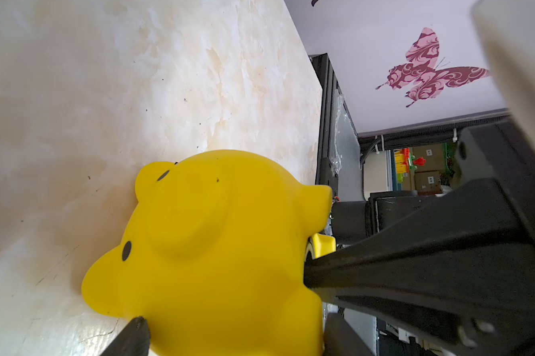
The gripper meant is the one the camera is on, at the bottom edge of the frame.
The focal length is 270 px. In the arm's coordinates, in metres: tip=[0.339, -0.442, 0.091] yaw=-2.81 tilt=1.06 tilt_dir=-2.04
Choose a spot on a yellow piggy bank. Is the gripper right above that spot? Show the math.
Yellow piggy bank: pixel (203, 269)
Where the gripper would land: (228, 332)
Offset right in the image ≈ -0.004 m
Offset up in the image ≈ 0.020 m
Image right, in the arm's axes = (cos(yaw), sin(yaw)) = (cos(-2.81), sin(-2.81)) = (-0.946, -0.326)
Image up, in the arm's axes = (-sin(yaw), cos(yaw)) = (0.326, -0.946)
Move = offset right · image right + offset up · image up = -0.004 · (-0.946, -0.326) + 0.020 · (0.326, -0.946) = (0.010, -0.018) m
Target = tip + move = (0.339, -0.442) + (0.010, -0.018) = (0.349, -0.460) m
Length of the move = √(0.010² + (-0.018)²) = 0.021 m
Lined up (within 0.02 m)? 0.021 ≥ 0.02, so no
